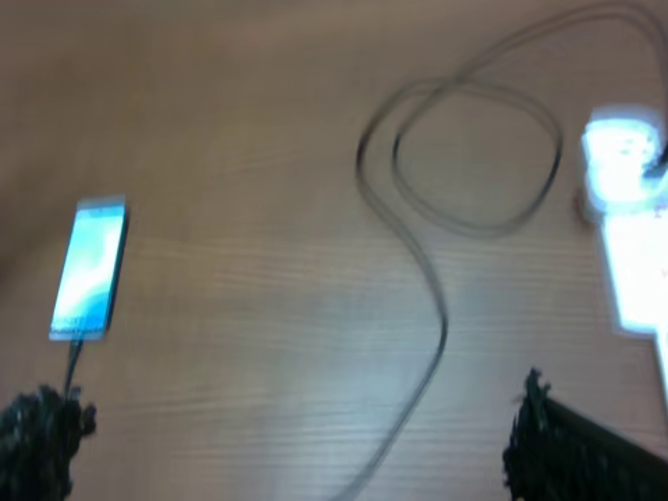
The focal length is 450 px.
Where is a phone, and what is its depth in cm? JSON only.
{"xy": [85, 298], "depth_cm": 53.2}
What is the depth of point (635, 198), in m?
0.389
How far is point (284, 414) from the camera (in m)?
0.439
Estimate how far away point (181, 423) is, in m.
0.458
